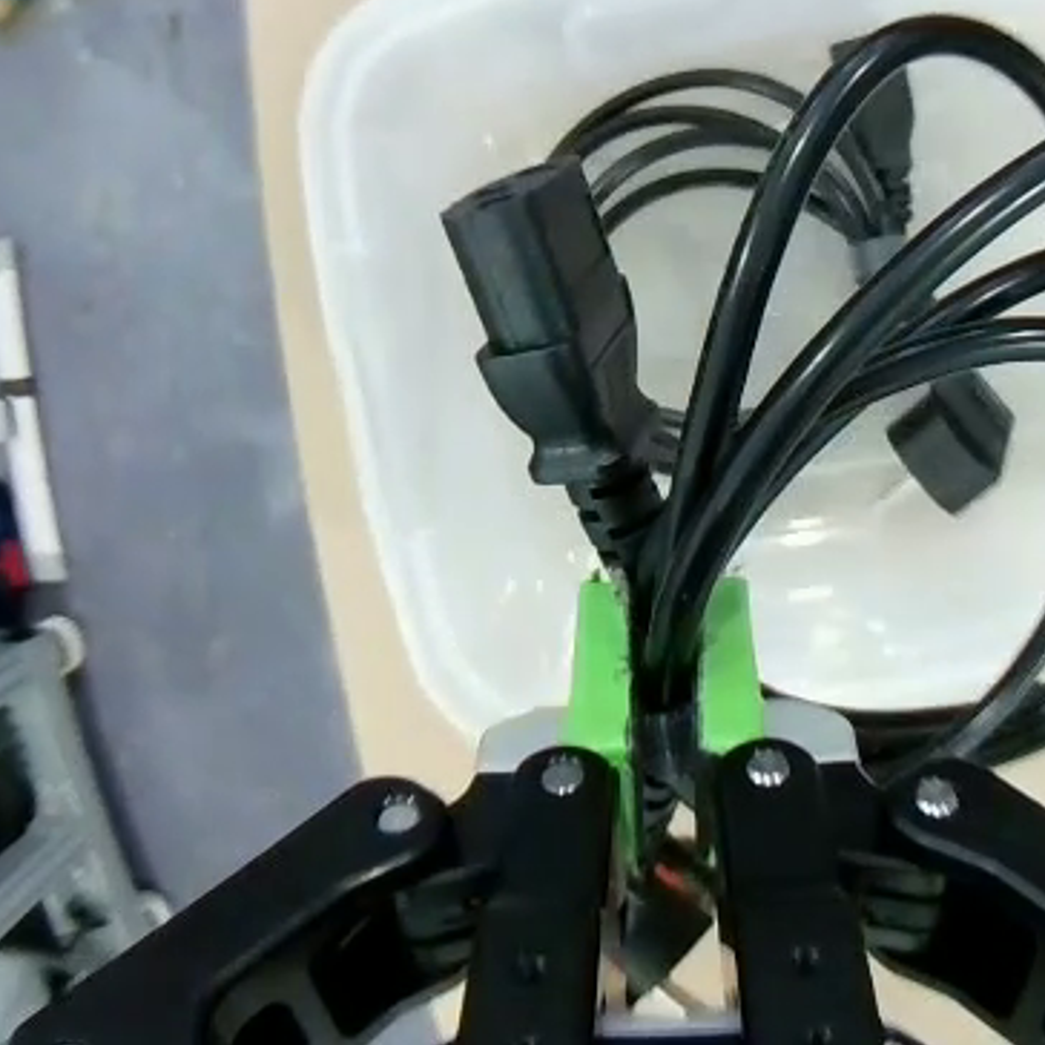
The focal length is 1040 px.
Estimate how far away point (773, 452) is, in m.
0.131
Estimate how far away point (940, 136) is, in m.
0.340
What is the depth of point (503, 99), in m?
0.324
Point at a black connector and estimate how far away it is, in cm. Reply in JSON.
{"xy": [948, 440], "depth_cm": 31.7}
